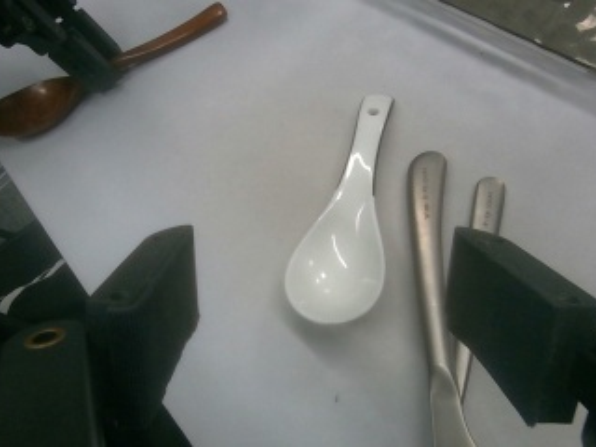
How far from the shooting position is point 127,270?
77 mm

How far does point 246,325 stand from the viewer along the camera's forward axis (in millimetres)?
192

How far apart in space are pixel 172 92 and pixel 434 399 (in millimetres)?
233

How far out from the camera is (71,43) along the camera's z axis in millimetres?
245

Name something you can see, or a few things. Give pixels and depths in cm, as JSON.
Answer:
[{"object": "white ceramic spoon", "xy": [338, 256], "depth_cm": 19.3}]

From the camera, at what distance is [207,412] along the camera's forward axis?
0.587ft

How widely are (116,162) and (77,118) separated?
5.6cm

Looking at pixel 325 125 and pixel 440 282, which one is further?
pixel 325 125

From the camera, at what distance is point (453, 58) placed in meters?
0.23

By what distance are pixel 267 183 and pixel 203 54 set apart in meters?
0.12

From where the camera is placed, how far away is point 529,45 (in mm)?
227

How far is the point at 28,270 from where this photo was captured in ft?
1.18

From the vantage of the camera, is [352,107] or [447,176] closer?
[447,176]

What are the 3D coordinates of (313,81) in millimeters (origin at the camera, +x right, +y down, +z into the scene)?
(9, -87, 246)

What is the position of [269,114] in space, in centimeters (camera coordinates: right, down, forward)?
(-1.7, -6.5, 24.2)

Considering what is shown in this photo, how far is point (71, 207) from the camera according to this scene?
0.24 m

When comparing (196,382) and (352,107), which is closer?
(196,382)

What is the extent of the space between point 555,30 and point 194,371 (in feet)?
0.81
